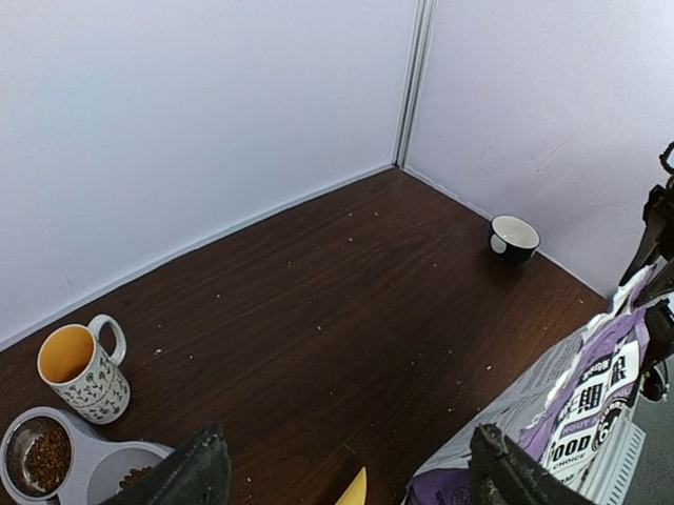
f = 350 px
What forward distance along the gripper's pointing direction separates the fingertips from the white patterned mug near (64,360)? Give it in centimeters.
Roughly 19.5 cm ahead of the tips.

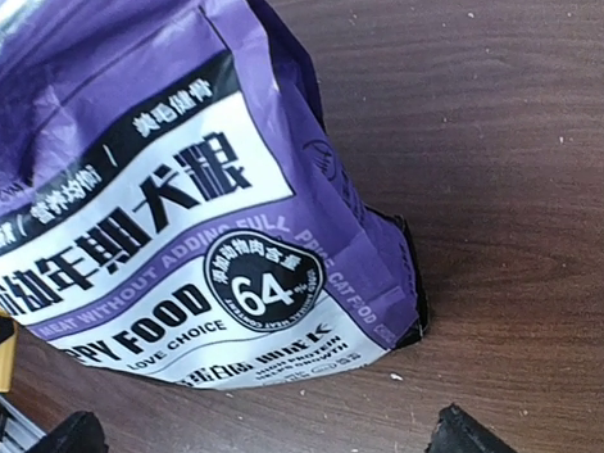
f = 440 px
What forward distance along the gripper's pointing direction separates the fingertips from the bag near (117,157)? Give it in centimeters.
Roughly 9.5 cm ahead of the tips.

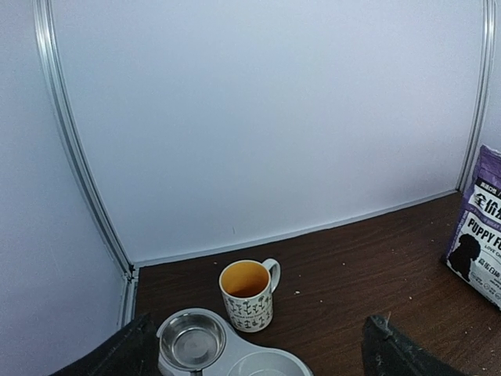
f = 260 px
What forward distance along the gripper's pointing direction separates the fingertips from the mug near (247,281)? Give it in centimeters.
Roughly 30.0 cm ahead of the tips.

